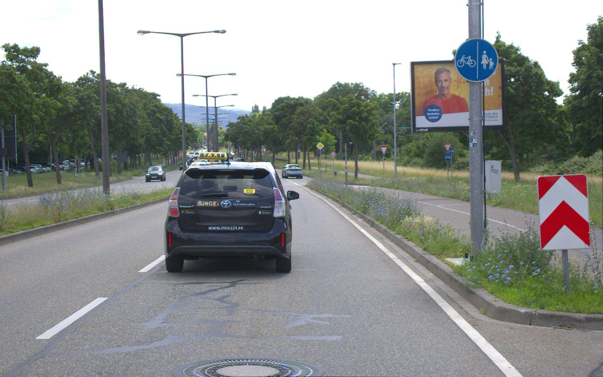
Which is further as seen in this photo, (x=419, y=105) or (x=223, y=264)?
(x=419, y=105)

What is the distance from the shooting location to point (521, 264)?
40.4ft

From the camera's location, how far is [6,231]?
21436 millimetres

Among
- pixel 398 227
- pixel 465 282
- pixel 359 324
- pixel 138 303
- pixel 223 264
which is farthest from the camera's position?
pixel 398 227

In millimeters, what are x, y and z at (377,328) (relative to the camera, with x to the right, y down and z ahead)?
(736, 1351, 10161)

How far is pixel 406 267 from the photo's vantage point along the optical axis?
16581 millimetres

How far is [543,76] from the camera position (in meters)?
77.6

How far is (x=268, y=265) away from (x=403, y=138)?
61915 millimetres

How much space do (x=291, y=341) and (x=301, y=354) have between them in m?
0.53

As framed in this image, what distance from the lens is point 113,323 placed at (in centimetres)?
1042

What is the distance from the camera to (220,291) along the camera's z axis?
43.4ft

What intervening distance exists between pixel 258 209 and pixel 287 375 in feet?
18.8

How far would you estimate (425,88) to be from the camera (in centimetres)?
4280

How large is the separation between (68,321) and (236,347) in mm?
2213

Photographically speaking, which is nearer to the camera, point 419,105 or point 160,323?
point 160,323

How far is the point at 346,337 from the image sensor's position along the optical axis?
968 centimetres

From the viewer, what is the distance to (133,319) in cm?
1065

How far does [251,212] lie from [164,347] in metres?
4.72

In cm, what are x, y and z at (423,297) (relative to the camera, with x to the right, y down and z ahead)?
(145, 132, 1265)

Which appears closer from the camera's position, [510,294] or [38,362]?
[38,362]

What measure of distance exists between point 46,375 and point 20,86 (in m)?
64.4

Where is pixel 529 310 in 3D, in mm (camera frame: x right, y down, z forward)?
(2250, 1224, 10518)

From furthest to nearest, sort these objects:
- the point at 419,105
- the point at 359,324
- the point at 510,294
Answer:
the point at 419,105, the point at 510,294, the point at 359,324
